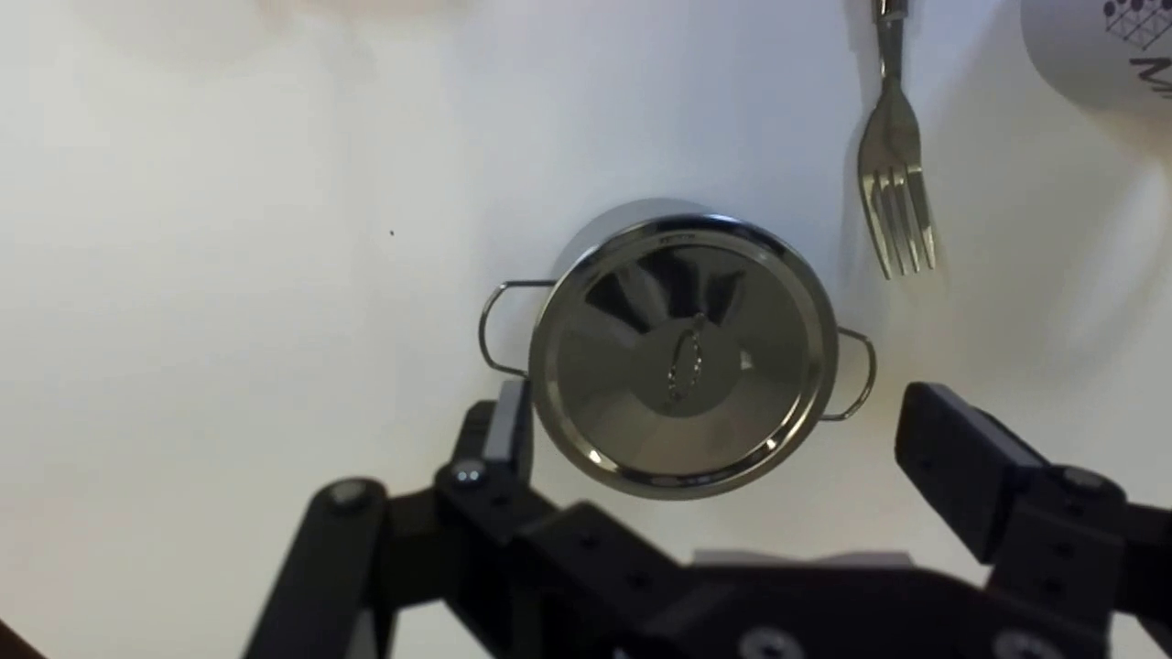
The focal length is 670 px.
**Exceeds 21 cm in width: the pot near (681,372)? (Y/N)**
N

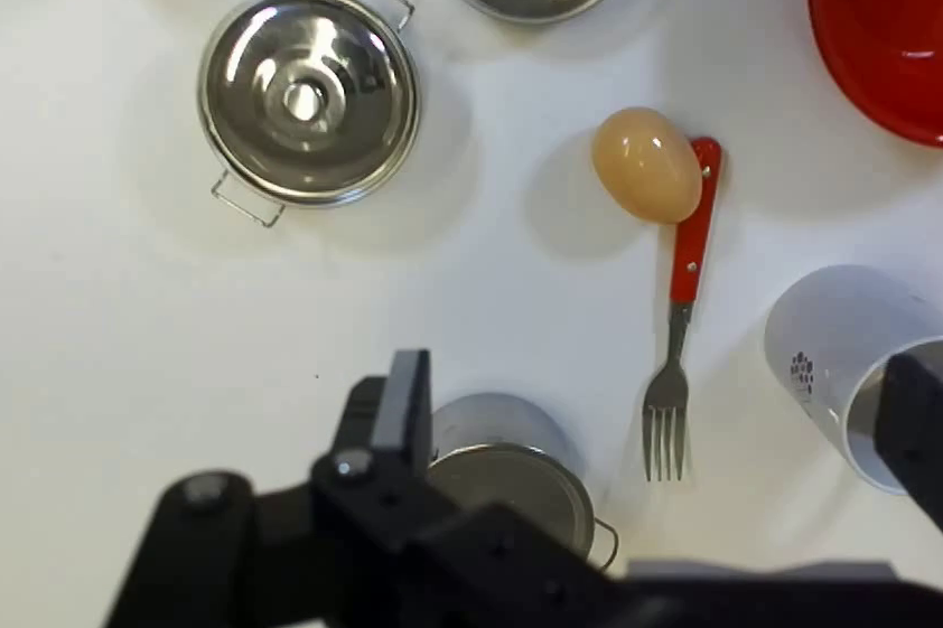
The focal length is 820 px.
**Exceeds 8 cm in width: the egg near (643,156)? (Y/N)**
N

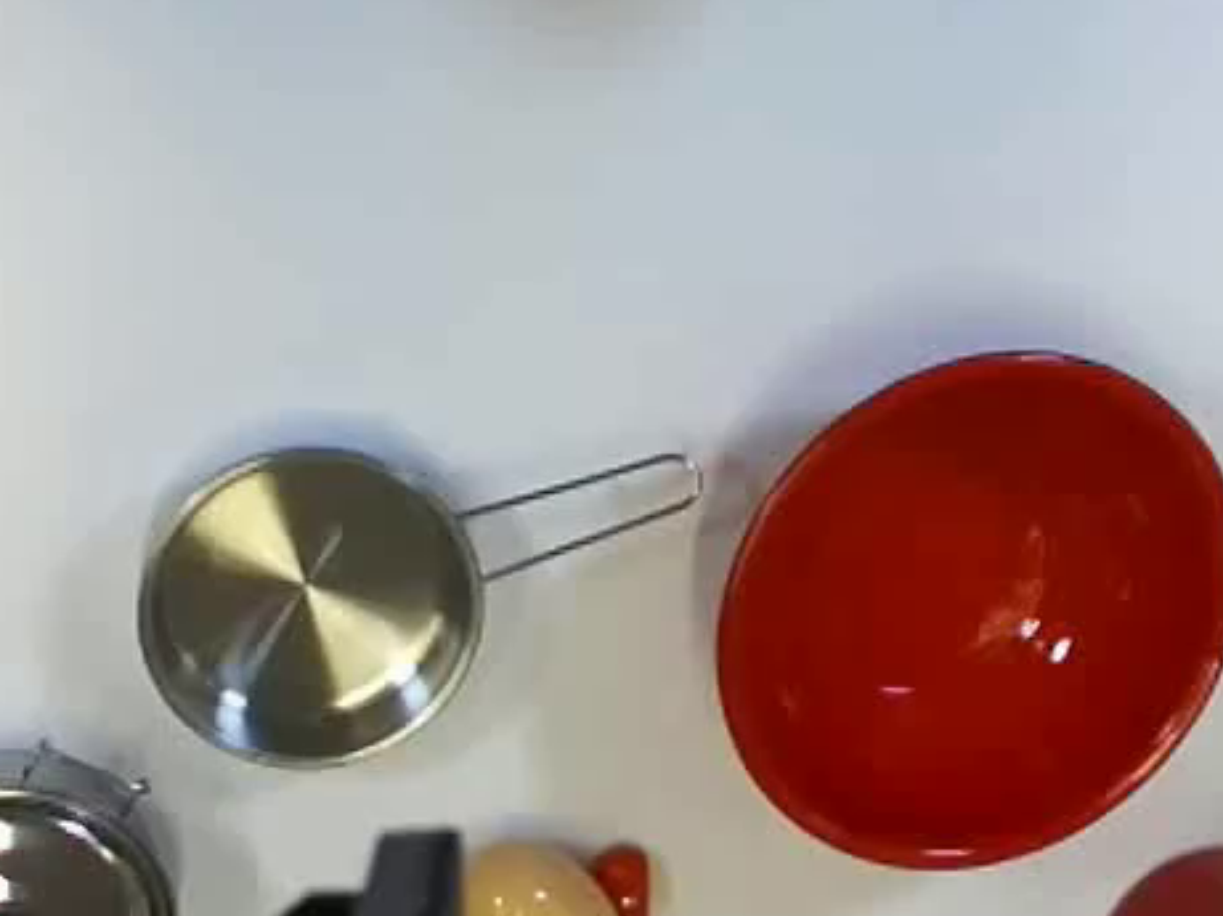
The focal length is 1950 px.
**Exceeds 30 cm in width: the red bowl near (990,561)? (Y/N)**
N

